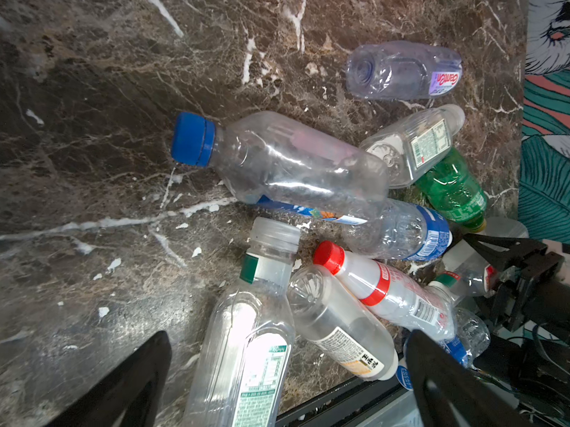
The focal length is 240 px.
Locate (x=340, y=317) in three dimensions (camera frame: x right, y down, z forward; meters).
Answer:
(0.048, 0.083, 0.208)

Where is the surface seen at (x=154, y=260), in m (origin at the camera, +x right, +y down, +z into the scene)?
(-0.098, 0.033, 0.182)

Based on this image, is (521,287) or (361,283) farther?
(521,287)

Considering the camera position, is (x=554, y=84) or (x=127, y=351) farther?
(x=554, y=84)

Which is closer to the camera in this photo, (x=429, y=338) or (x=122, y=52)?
(x=429, y=338)

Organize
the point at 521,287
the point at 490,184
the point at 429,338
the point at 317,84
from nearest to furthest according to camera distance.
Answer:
the point at 429,338, the point at 317,84, the point at 521,287, the point at 490,184

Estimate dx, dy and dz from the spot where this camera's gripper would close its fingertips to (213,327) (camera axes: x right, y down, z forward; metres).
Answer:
(-0.054, 0.032, 0.089)

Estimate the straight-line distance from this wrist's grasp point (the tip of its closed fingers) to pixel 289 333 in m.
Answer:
0.09

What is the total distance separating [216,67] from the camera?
19.5 centimetres

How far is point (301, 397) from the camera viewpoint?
0.861ft

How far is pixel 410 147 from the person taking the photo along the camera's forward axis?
0.24 m

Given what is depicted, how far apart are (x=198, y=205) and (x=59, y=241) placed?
87 millimetres

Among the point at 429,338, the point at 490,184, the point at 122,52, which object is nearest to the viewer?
the point at 429,338

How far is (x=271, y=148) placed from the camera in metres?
0.16

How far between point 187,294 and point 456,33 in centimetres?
52.6

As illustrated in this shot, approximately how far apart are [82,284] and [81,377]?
2.32 inches

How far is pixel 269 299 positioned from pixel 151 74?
0.18m

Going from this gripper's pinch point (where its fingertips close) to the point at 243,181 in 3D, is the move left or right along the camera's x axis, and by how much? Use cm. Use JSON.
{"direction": "left", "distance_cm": 2.8}

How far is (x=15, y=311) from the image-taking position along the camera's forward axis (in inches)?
5.74

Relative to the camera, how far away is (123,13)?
16.1 centimetres

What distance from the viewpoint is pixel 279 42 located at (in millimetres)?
222

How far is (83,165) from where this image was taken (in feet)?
0.51

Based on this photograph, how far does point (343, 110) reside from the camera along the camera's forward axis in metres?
0.27

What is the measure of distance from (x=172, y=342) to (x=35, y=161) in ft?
0.48

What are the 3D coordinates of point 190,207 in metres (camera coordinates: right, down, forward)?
(-0.076, -0.005, 0.193)

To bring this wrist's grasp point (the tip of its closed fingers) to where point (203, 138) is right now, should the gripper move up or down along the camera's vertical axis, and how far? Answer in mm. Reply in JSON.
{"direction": "up", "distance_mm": 92}

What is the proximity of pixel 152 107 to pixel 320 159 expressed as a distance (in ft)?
0.42
